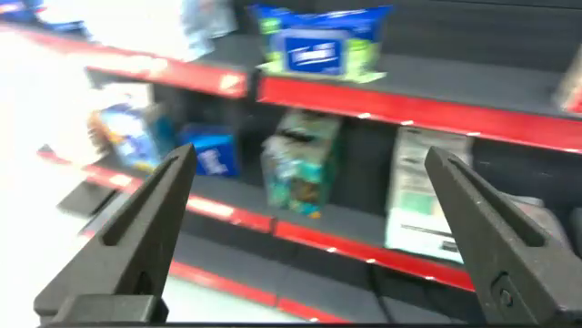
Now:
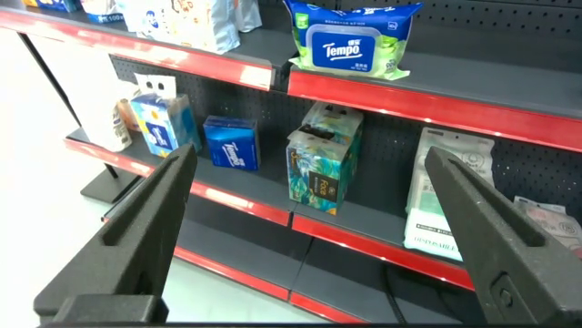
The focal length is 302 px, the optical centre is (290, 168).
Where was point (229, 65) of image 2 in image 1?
[203, 72]
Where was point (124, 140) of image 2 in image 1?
[100, 151]
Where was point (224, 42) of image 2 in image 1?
[194, 48]
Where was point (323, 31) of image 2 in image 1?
[292, 36]
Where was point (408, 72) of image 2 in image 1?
[382, 74]
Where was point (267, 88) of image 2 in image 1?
[244, 95]
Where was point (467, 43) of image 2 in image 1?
[440, 43]
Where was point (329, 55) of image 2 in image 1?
[300, 59]
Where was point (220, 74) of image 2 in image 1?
[194, 81]
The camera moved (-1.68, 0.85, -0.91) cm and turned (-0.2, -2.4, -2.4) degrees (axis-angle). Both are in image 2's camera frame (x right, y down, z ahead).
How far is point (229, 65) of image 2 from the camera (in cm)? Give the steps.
In image 1: (203, 72)
Lens distortion: small
Corrected for the turn = (203, 72) rotated by (0.2, 2.4, 2.4) degrees = (221, 69)
Disparity in x = 221 - 229 = -8 px, too small to triangulate
Depth by eye: about 53.2 cm
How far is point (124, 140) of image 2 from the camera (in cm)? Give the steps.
In image 1: (100, 151)
Lens distortion: small
Corrected for the turn = (100, 151) rotated by (0.2, 2.4, 2.4) degrees = (118, 143)
Disparity in x = 118 - 124 = -6 px, too small to triangulate
Depth by eye: about 95.4 cm
